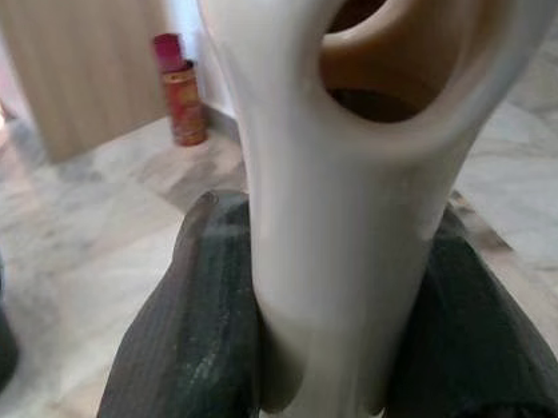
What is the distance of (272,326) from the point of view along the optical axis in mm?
67

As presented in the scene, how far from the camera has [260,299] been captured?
0.066 metres

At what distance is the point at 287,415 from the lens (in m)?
0.078

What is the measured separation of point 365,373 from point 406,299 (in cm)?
1.2

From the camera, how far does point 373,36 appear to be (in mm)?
63

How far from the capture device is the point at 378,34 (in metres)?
0.063

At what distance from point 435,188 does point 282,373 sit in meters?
0.032

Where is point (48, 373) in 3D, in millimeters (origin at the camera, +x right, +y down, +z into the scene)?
(-430, 306, 1028)

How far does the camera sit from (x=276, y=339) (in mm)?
68

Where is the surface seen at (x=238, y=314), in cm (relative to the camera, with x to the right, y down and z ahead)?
(-0.5, 1.2, 6.5)

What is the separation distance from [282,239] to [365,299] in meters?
0.012

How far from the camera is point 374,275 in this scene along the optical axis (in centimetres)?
5.9

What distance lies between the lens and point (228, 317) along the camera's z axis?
0.211 ft

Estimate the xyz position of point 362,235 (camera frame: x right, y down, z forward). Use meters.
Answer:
(0.008, 0.003, 0.056)

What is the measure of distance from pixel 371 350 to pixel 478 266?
19 mm

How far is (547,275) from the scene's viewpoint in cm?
113.3
